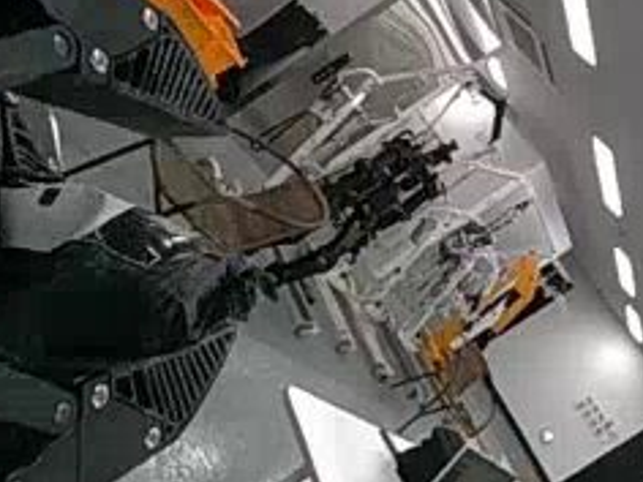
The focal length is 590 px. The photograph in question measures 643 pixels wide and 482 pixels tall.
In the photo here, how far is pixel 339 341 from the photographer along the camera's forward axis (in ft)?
13.427

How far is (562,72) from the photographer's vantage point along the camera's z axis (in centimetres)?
511.2

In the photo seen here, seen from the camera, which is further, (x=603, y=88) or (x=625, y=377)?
(x=625, y=377)

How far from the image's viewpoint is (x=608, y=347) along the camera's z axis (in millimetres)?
8311

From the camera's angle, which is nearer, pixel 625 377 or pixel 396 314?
pixel 396 314

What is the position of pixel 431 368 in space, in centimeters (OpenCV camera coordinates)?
(121.2, 139.5, 637.9)

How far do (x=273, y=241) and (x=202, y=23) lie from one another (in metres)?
0.943

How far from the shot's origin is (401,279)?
5482 millimetres

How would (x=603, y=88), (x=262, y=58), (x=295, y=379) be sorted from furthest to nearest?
(x=262, y=58)
(x=603, y=88)
(x=295, y=379)

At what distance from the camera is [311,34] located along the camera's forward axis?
17.061ft

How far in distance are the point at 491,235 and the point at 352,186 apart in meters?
1.554

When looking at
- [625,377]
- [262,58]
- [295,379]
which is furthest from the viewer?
[625,377]

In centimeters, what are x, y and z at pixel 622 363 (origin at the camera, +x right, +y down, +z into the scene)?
(444.9, 183.5, 821.0)

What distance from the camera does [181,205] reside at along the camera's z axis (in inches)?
76.03

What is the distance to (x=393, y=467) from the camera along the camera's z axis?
1.351 m

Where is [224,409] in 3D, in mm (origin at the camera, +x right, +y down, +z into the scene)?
(-363, 657, 2416)

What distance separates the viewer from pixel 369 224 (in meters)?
3.420

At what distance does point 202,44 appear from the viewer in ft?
4.805

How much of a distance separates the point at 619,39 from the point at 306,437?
12.206 ft

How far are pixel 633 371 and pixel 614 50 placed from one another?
5.971 meters

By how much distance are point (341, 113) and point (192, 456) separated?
229.5 centimetres

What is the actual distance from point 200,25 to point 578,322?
8388 mm

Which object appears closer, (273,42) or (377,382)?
(377,382)
